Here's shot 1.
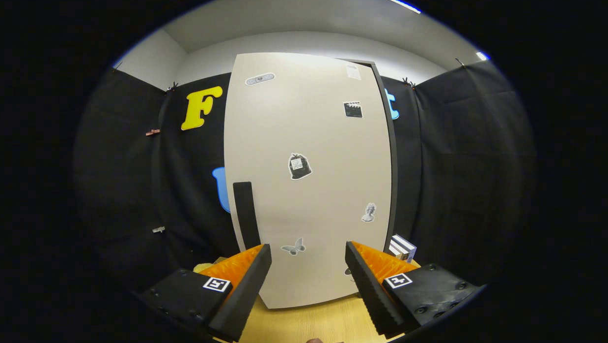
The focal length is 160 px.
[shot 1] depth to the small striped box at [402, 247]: 46 cm
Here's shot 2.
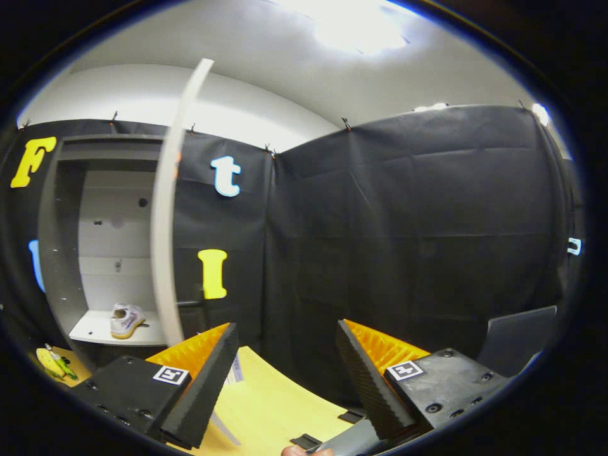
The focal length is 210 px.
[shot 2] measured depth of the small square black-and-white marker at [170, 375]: 5 cm
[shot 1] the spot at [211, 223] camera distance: 72 cm
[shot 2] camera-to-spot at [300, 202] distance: 113 cm
